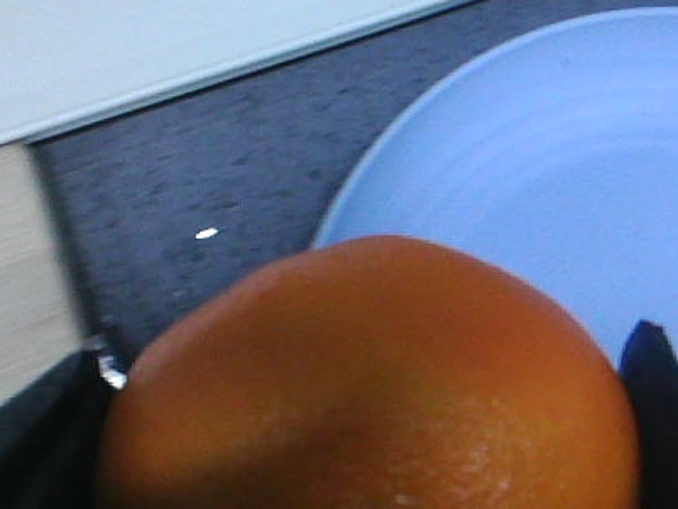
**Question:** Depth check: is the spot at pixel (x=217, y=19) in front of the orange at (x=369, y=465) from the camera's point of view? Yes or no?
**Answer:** No

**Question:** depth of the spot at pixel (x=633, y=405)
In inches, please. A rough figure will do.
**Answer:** The depth is 4 inches.

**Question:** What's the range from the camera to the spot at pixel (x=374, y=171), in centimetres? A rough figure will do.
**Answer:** Roughly 22 centimetres from the viewpoint.

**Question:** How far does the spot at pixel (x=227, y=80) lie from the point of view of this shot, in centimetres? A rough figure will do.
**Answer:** 26 centimetres, roughly.

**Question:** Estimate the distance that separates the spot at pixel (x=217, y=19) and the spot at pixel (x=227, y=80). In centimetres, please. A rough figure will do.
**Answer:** My estimate is 2 centimetres.

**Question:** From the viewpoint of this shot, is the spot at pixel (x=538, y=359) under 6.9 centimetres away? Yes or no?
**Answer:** No

